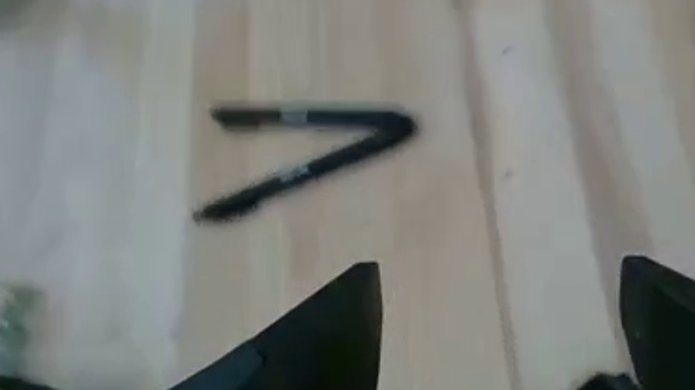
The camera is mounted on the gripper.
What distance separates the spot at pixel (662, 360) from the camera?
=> 3.3 inches.
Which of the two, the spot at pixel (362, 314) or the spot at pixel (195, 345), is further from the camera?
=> The spot at pixel (195, 345).
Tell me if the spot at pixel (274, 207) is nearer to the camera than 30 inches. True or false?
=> True.
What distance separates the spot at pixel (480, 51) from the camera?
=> 12.1 inches.
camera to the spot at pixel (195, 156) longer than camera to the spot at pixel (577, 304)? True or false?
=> True.
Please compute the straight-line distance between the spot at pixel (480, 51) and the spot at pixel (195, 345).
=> 8.7 inches.
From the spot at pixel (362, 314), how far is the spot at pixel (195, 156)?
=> 12.8 inches.
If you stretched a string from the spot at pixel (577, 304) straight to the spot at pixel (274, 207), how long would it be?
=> 6.9 inches.
